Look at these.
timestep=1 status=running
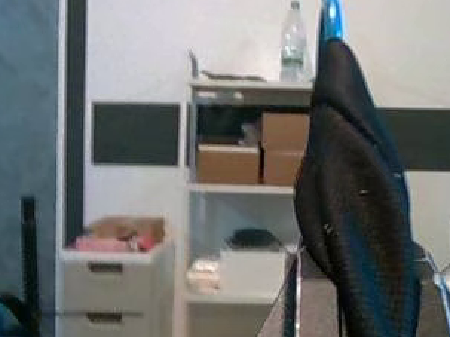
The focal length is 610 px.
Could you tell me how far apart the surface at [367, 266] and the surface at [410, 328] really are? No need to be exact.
1 cm
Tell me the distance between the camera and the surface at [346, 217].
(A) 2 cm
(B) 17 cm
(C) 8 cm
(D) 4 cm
C
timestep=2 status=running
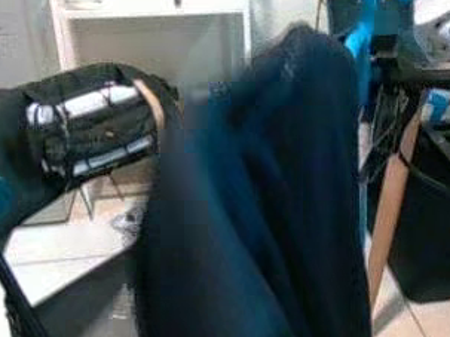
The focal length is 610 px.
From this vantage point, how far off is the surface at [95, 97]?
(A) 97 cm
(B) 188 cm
A
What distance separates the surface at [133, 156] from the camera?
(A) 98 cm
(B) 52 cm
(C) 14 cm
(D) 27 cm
A
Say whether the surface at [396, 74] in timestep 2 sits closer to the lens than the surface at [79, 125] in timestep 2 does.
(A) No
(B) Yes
B
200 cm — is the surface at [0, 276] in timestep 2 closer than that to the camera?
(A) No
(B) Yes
B
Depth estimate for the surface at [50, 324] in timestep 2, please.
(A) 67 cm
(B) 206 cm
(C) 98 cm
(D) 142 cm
C
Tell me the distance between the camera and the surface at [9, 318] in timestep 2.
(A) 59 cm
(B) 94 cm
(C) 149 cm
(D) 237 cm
B
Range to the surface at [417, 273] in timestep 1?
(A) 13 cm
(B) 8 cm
B
